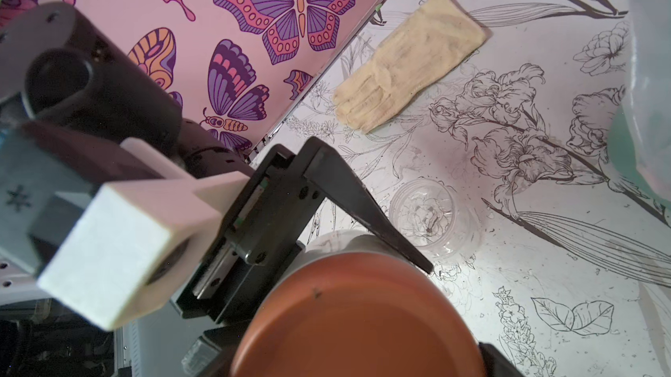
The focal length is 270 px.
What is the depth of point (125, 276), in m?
0.065
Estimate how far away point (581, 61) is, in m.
0.318
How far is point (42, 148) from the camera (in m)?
0.063
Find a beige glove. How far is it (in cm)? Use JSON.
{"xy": [439, 35], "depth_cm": 42.0}
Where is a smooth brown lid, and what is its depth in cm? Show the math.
Location: (359, 370)
Opposite edges: (237, 352), (479, 352)
Apparent size = 479 - 237 = 242 px
Actual size ≈ 7.0 cm
Distance = focal length * actual size / apparent size = 270 * 7.0 / 242 = 7.8 cm
